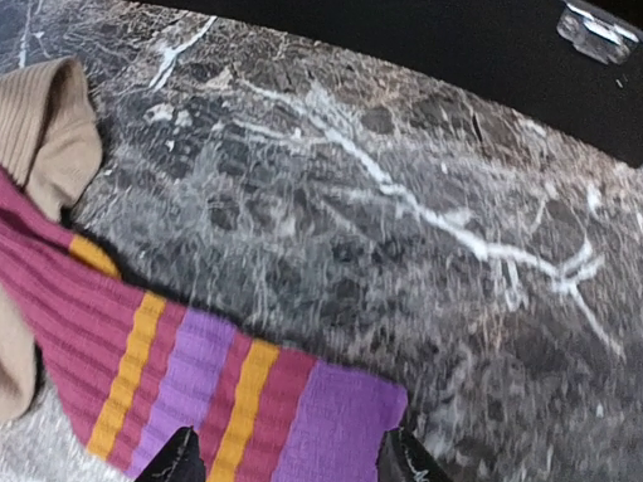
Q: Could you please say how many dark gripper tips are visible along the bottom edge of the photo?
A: Two
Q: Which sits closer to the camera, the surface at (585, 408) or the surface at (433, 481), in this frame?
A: The surface at (433, 481).
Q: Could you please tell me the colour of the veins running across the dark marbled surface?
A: White
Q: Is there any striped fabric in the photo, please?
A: Yes, there is.
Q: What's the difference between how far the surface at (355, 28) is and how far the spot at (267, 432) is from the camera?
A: 4.4 centimetres.
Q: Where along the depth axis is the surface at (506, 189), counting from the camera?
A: 18.7 centimetres.
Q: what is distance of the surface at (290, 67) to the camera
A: 21.2 centimetres.
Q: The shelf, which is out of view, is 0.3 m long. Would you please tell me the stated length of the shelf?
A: 0.3 m
